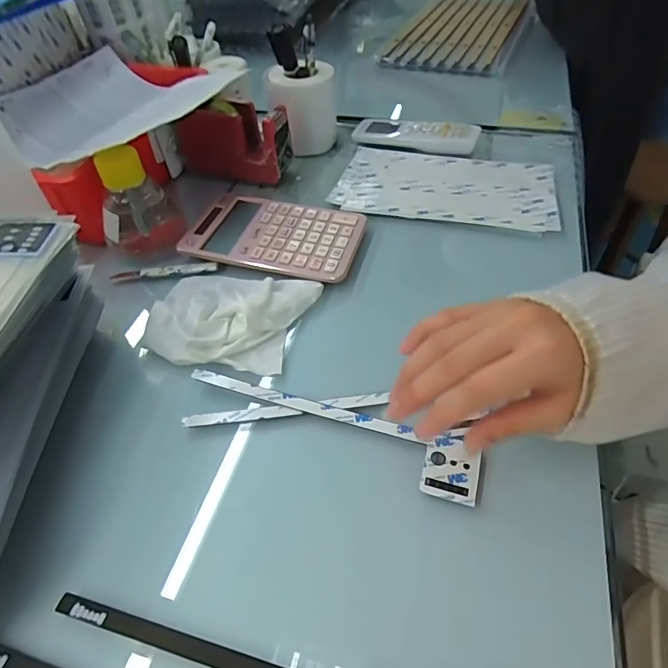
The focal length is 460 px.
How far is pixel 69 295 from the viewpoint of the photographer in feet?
1.24

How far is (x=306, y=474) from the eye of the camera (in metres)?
0.34

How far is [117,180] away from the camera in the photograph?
1.464 ft

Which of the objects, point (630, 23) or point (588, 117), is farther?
point (588, 117)

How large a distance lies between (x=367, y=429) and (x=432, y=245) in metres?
0.25

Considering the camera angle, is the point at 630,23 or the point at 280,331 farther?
the point at 630,23

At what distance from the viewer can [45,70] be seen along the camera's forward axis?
24.43 inches

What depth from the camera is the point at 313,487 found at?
333mm

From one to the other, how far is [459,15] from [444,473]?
3.389 ft

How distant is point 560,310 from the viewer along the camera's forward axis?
0.25 m

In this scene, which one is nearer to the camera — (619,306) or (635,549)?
(619,306)

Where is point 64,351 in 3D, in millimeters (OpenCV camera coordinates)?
(-207, 13, 357)

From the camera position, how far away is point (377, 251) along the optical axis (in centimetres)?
51.4

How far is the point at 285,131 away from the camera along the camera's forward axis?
1.778 feet

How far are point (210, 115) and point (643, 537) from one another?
1.889ft

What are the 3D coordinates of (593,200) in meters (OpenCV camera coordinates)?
(0.768, -0.395, 1.372)

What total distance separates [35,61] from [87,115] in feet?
0.35

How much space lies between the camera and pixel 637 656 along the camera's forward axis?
1.013 feet

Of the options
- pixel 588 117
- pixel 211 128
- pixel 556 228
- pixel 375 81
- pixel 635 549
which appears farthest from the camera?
pixel 375 81

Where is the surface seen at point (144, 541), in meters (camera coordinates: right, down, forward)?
(-0.126, 0.137, 0.308)

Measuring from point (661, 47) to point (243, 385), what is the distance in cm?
123.3

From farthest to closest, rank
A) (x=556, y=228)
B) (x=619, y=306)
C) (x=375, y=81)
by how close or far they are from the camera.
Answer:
(x=375, y=81) > (x=556, y=228) > (x=619, y=306)

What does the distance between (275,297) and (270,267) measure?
0.05 meters
